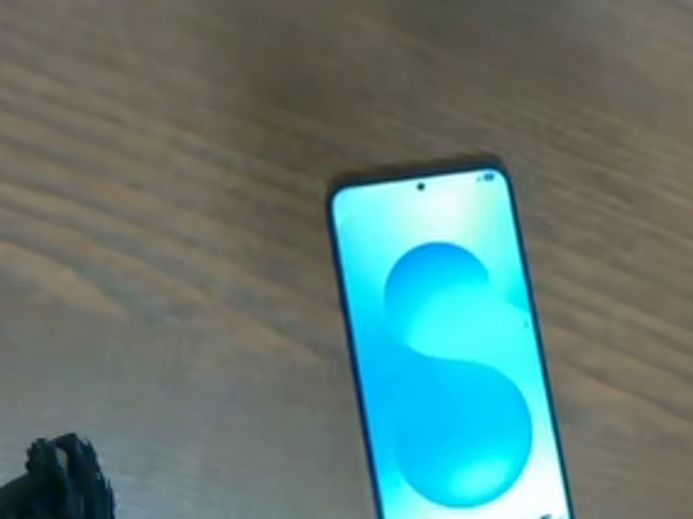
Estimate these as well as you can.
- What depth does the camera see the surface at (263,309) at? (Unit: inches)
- 12.2 inches
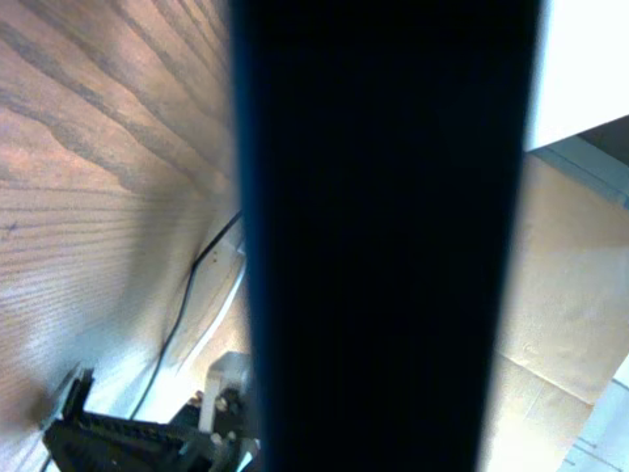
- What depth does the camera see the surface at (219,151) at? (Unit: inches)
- 11.7 inches
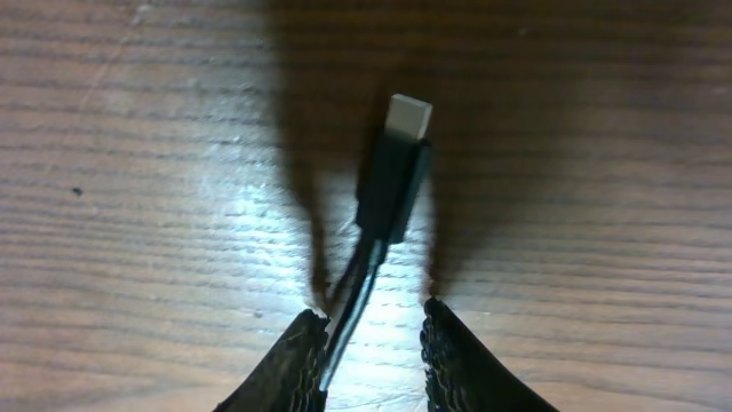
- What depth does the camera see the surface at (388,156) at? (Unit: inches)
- 3.0 inches
